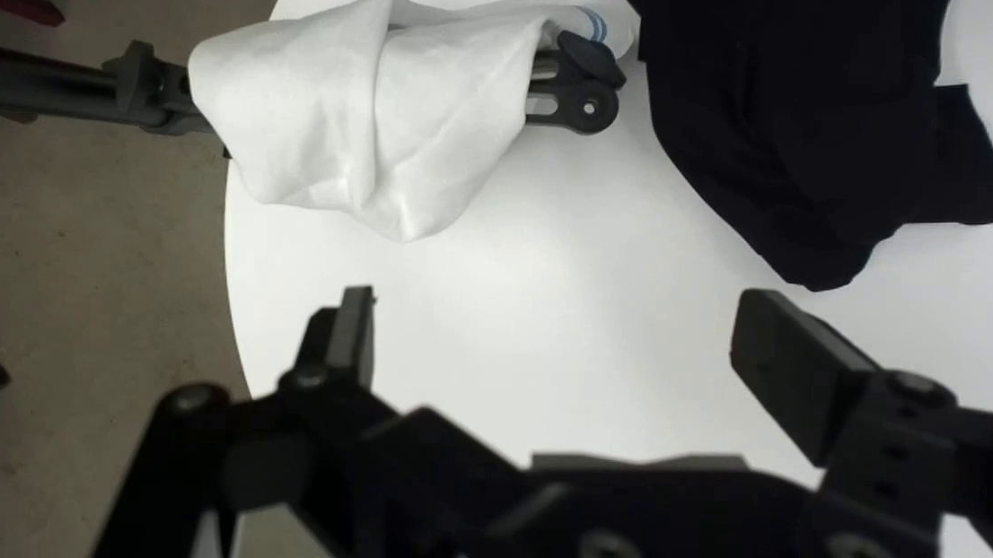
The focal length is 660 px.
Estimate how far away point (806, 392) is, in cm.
13.2
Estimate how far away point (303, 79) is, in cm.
31.9
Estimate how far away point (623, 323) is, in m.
0.567
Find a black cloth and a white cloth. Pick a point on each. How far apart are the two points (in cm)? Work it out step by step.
Black cloth: pixel (791, 3), depth ≈ 44.5 cm
White cloth: pixel (360, 99), depth ≈ 31.1 cm
Difference in the image plane ≈ 29.3 cm
Depth difference = 44.5 - 31.1 = 13.4 cm
Distance = √(difference in the image plane² + depth difference²) = √(29.3² + 13.4²) = 32.2 cm
